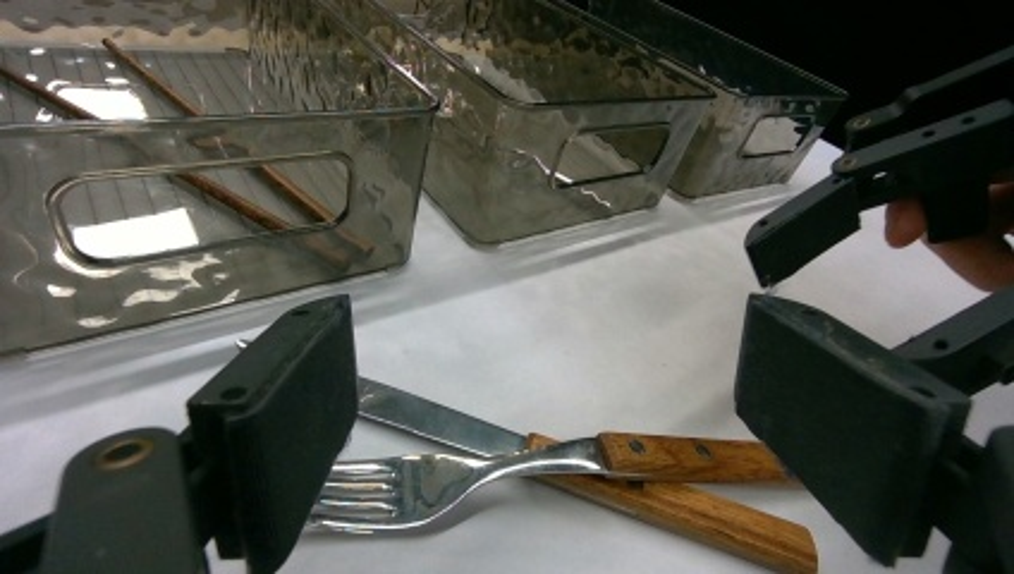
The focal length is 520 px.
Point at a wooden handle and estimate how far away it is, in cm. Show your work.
Location: (768, 541)
Edges: (674, 533), (691, 488)
Span in pixels = √((691 − 674)² + (533 − 488)²) = 48 px
Physical span ≈ 1.5 cm
Depth = focal length × physical span / span in pixels = 520 × 1.5 / 48 = 16.2 cm
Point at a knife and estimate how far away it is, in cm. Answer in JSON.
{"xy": [680, 508], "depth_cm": 16.2}
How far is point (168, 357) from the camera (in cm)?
17.1
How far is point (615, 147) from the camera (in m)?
0.310
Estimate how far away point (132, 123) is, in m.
0.135
